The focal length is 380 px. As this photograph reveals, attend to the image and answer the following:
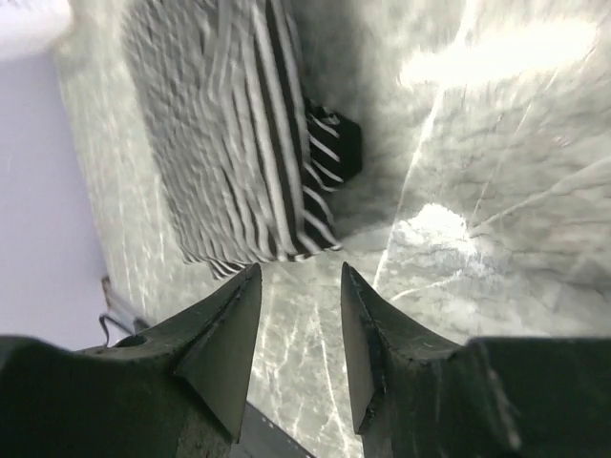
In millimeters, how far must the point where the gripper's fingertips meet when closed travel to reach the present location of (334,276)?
85

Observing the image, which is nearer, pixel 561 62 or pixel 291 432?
pixel 561 62

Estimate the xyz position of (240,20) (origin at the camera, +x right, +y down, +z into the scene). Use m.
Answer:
(-0.033, -0.093, 0.168)

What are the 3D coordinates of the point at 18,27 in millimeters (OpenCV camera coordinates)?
(-332, -226, 420)

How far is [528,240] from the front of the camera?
5.64 inches

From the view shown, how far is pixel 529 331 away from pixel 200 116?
0.191 meters

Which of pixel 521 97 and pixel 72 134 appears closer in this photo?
pixel 521 97

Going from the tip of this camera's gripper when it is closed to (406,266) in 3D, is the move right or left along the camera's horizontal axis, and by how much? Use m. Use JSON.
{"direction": "right", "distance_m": 0.052}

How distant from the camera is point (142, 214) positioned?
46.6 centimetres

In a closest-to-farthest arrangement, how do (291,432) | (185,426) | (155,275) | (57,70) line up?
(185,426)
(291,432)
(155,275)
(57,70)

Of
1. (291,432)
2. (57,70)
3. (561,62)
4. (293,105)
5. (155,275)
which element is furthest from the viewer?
(57,70)

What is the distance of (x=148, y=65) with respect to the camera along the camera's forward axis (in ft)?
0.818

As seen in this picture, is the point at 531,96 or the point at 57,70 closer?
the point at 531,96

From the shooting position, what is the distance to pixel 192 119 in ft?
0.705

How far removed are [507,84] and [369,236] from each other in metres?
0.096

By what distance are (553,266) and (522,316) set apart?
0.026 m

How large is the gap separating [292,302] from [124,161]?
0.321 metres

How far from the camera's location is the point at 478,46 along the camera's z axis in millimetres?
138

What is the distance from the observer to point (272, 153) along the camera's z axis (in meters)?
0.167

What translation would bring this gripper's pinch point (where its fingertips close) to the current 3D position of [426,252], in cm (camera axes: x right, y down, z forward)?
(5.9, -0.7, 2.9)

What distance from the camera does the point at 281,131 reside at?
16.6cm

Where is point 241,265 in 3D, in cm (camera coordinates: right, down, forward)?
(-4.2, 2.2, 21.9)

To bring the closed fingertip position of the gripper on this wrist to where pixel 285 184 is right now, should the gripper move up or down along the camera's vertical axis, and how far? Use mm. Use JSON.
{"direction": "up", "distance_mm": 37}

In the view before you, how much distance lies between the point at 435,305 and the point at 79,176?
71.7cm

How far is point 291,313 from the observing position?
27.6 centimetres

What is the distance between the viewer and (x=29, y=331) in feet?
2.234

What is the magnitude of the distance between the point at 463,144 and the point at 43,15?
1.702 ft
